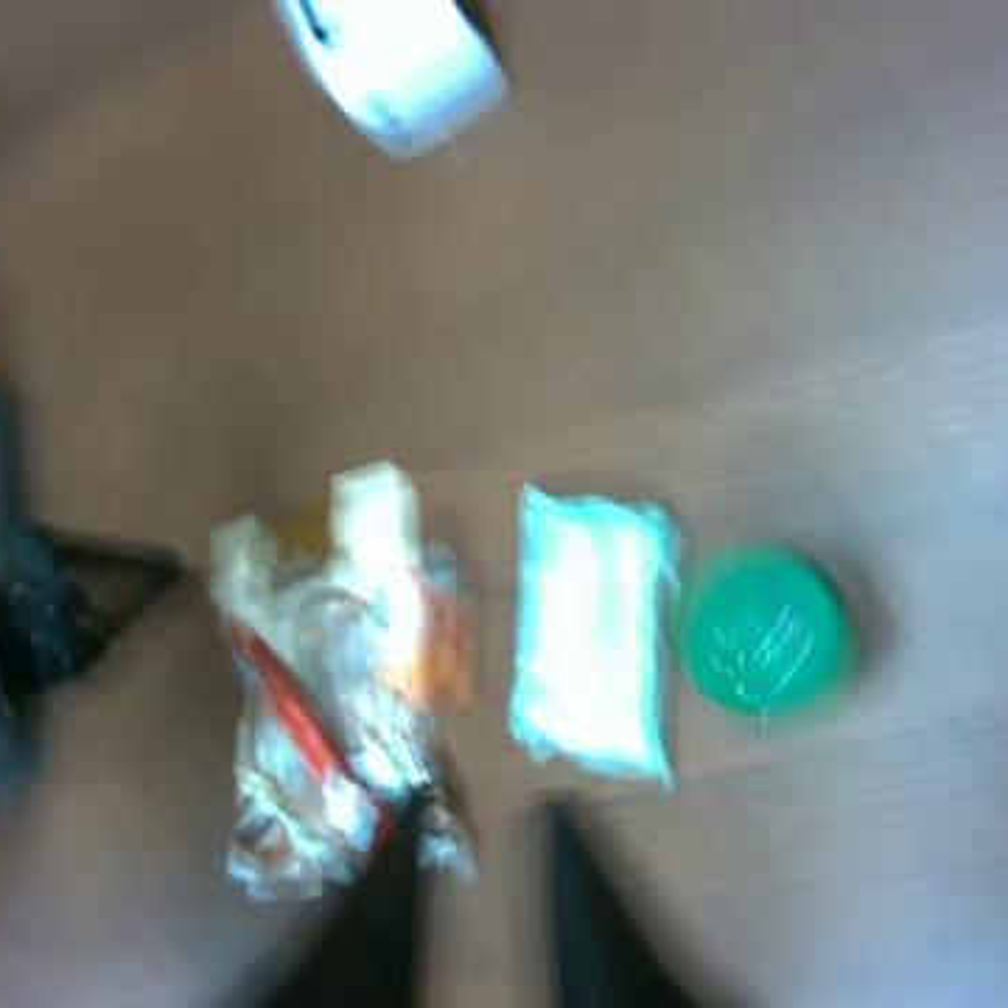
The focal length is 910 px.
The green-lidded jar is roughly 2.6 inches across.
The range from the camera to the green-lidded jar is 13.7 inches.
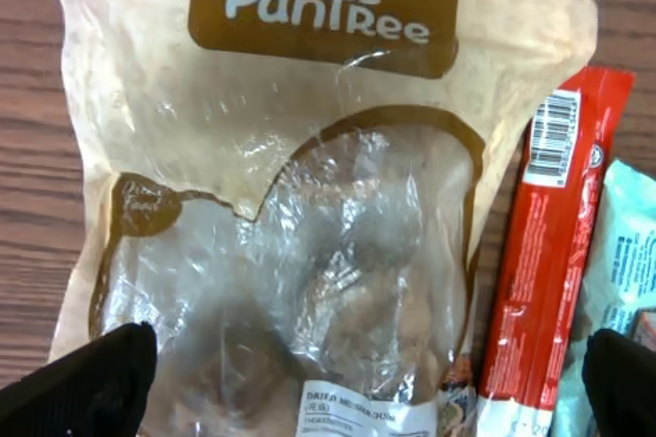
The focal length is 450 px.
The barcode is roughly 0.6 inches across.
The range from the camera to the red bar wrapper is 5.8 inches.
